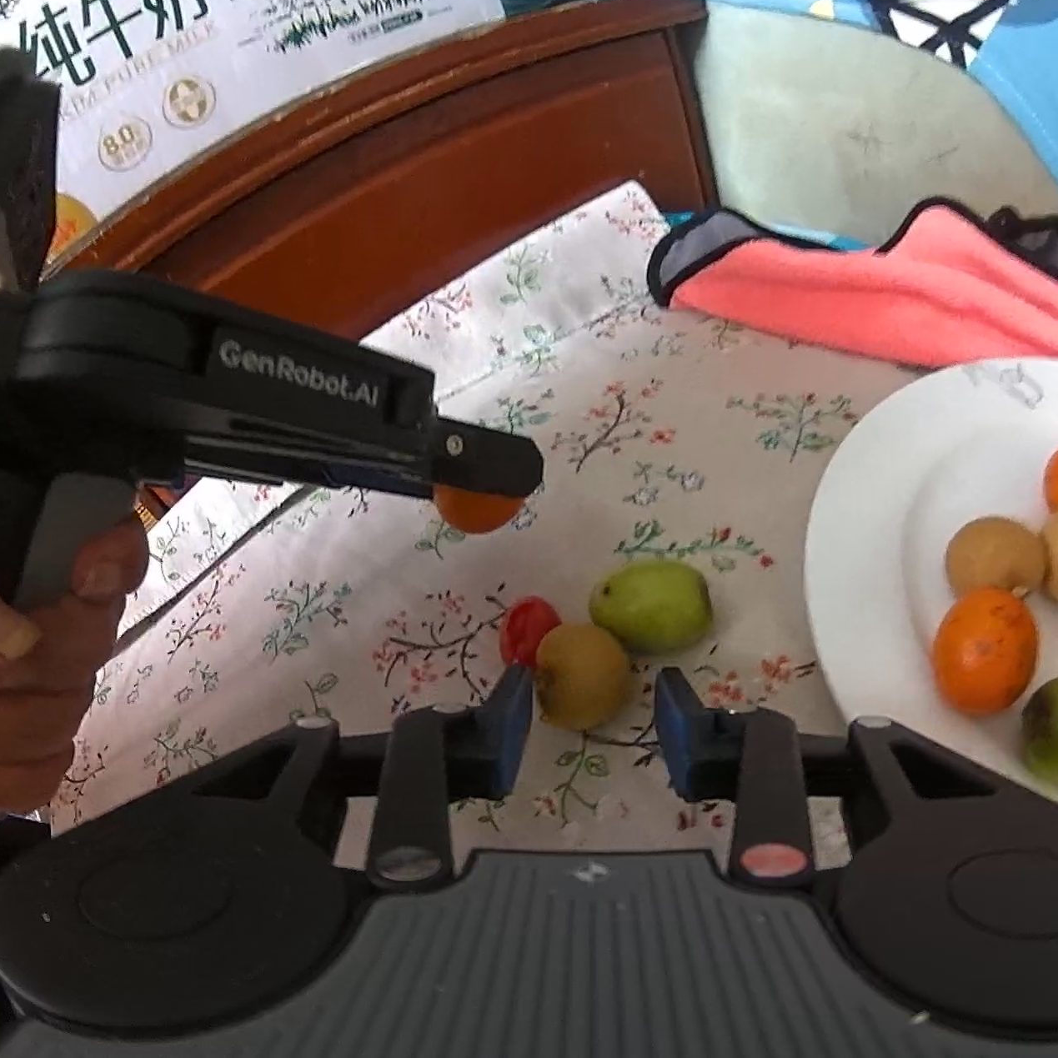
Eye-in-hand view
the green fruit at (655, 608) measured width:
36 millimeters
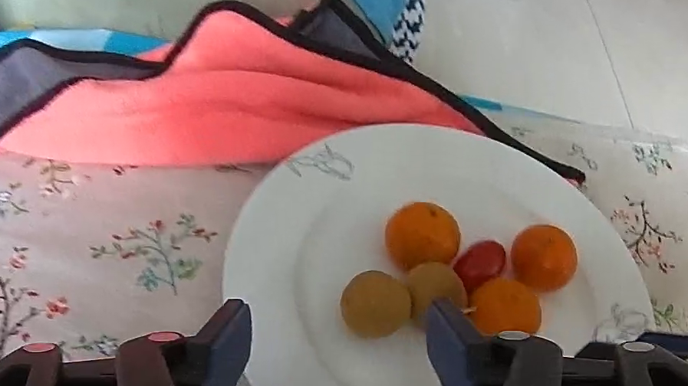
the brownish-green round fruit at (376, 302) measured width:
28 millimeters
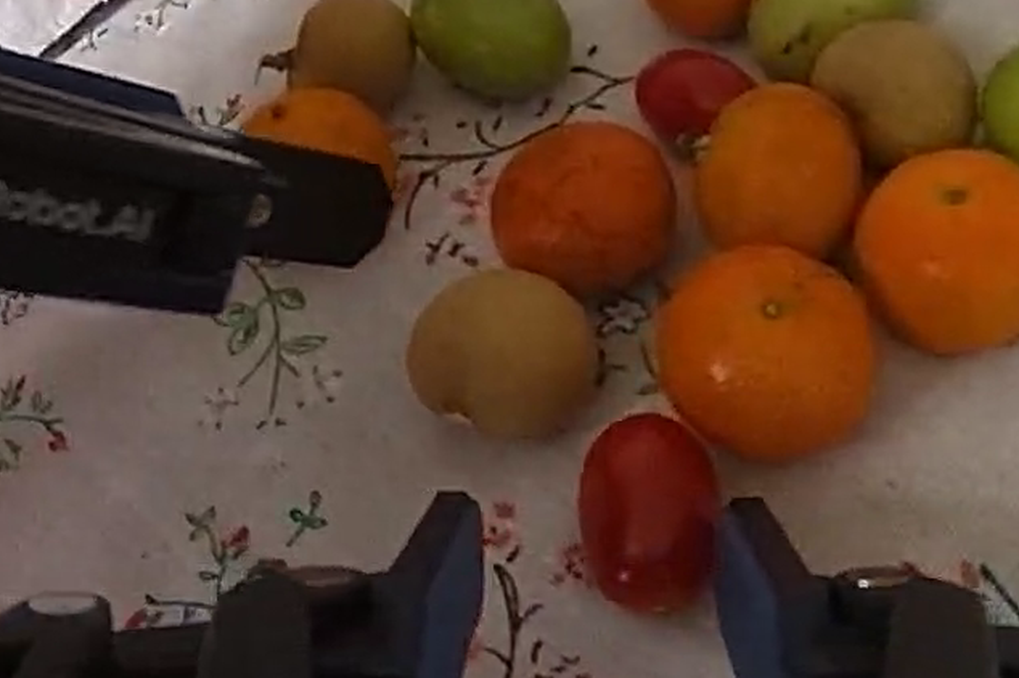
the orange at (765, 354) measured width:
32 millimeters
